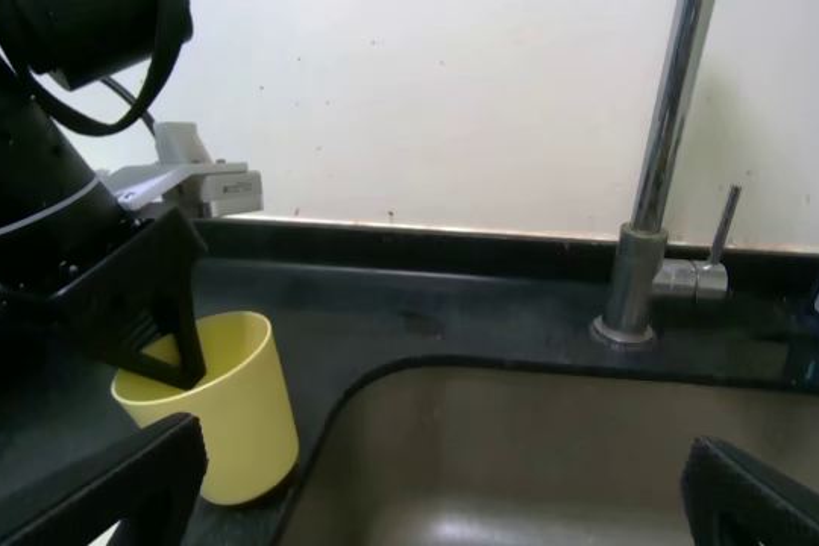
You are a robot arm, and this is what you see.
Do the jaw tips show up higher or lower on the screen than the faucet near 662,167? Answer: The jaw tips are lower in the image.
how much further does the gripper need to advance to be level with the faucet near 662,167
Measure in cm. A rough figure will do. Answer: I'd say 30 centimeters.
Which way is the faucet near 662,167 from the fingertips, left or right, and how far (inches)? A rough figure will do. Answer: 6 inches to the right, roughly.
